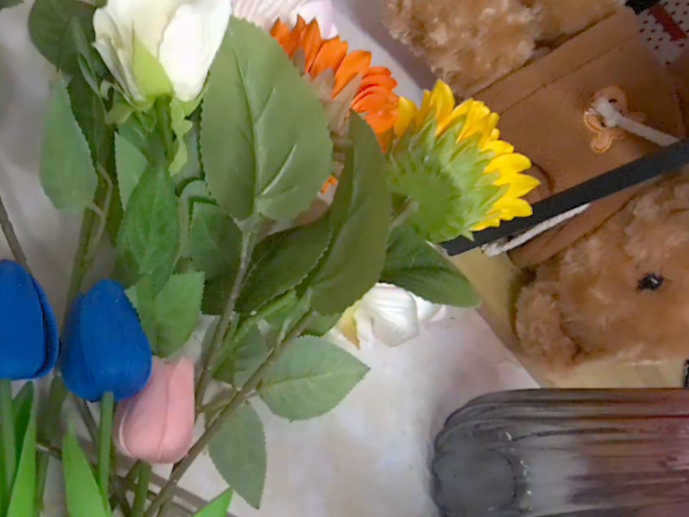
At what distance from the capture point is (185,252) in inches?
11.52

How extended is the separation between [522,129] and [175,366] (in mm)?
294

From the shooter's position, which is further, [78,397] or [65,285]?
[65,285]

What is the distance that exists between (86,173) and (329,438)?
192 mm

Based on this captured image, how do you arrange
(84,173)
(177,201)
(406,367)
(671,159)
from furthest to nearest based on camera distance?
(406,367) → (671,159) → (177,201) → (84,173)

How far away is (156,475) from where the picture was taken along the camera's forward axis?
26.3cm

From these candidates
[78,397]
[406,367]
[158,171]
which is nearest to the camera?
[78,397]

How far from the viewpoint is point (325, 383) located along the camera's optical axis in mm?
329

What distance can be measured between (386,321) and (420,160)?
84 millimetres

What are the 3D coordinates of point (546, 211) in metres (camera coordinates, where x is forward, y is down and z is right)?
(0.404, -0.021, 0.106)

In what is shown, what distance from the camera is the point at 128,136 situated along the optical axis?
0.268 m

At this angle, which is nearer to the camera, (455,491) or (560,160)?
(455,491)

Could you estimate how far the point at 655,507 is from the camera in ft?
1.068

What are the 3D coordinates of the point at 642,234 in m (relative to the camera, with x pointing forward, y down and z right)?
(0.432, -0.009, 0.164)

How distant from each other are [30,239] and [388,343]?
22.0cm

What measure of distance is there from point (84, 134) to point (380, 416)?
0.752ft

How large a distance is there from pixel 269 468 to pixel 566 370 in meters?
0.233

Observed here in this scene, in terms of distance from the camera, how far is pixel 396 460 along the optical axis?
374 mm

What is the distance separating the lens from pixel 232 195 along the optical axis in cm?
31.8

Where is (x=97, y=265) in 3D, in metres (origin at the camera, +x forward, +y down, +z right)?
(0.260, 0.002, -0.111)

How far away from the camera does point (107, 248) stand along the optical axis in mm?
264

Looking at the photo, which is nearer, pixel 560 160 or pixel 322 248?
pixel 322 248

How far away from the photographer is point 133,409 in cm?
22.4
